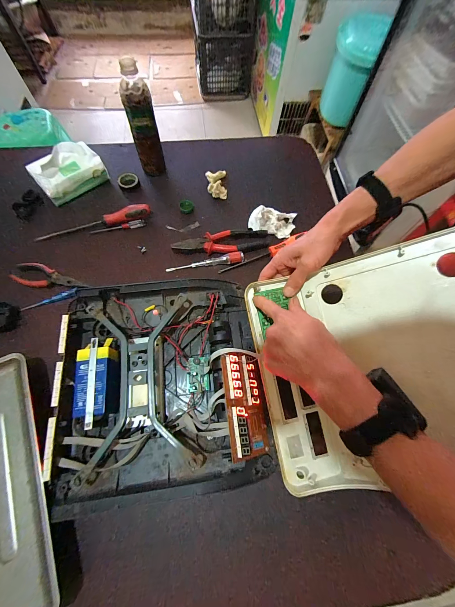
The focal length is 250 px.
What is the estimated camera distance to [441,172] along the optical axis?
1.082 feet

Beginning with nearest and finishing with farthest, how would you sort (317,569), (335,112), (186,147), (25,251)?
1. (317,569)
2. (25,251)
3. (186,147)
4. (335,112)

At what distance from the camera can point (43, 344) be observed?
0.464 meters

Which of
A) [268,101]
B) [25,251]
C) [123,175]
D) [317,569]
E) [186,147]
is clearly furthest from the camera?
[268,101]

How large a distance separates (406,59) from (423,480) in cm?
139.3

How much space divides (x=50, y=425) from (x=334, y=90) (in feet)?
5.289

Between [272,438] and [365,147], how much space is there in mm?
1371

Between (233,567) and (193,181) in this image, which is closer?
(233,567)

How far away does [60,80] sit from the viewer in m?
1.960

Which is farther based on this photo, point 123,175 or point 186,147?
point 186,147

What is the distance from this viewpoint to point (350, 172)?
1.243 meters

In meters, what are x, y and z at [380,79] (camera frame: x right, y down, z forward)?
(0.611, -0.896, 0.983)

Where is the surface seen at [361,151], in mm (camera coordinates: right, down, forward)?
(648, -735, 1191)

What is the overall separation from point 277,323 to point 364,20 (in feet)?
5.132

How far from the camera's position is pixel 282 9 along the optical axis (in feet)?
4.020

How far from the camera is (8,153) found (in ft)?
2.056

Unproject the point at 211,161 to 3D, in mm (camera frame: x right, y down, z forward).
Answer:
(-45, -397, 688)

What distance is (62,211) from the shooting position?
23.13 inches

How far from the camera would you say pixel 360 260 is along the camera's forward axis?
1.215ft

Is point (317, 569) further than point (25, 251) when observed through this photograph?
No

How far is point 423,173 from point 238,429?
0.433 meters

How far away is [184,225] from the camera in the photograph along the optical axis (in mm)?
587

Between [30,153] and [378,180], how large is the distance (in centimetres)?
81.5
